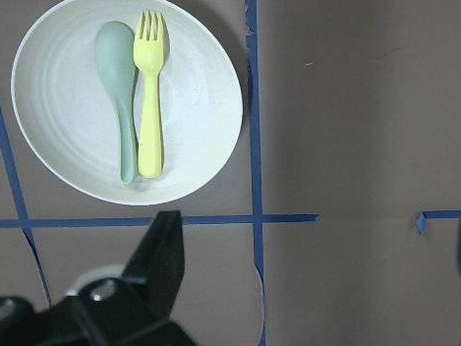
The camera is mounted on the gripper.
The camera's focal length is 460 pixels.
Question: To have my jaws aim straight at the spoon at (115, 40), which way in my camera view: up or down?
Answer: up

Question: How far does the TCP still need to travel forward to reach the level of the plate at (63, 107)? [inches] Number only.
Answer: 10.2

Question: Looking through the wrist camera, do I go up or down to face the fork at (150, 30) head-on?
Answer: up

Question: Please report the left/right offset of the plate at (63, 107) from the gripper. [inches] Number only. Count left as positive.
Answer: +8.7

Question: The fork right of the gripper? True or false?
Answer: False

Question: Measured only along the gripper's pointing direction, how far away from the fingertips is the fork? [inches] Number only.
Answer: 9.6

Question: The spoon sits on which side of the fingers, left or right?
Answer: left

